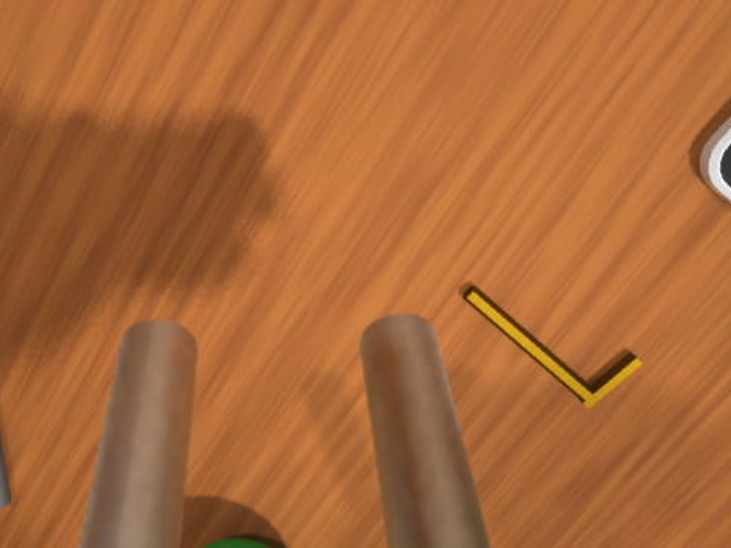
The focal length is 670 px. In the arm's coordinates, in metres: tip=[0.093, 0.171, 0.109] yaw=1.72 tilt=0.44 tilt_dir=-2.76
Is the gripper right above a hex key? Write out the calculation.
Hex key: at (547, 356)
Spot straight below the gripper: (307, 219)
Error right in the image ~ 0.072 m
Error up in the image ~ -0.041 m
Image right, in the arm's axes = (cos(yaw), sin(yaw)) = (cos(1.72), sin(1.72)) = (-0.149, 0.989)
Image up, in the arm's axes = (-sin(yaw), cos(yaw)) = (-0.989, -0.149)
Move = error right * image right + error up * image up = 0.072 * (-0.149, 0.989) + (-0.041) * (-0.989, -0.149) = (0.030, 0.077) m
Target = tip + move = (0.093, 0.171) + (0.030, 0.077) = (0.123, 0.248) m
Distance to move = sqrt(0.030**2 + 0.077**2) = 0.083 m
Lined up (within 0.02 m)? 0.083 >= 0.02, so no
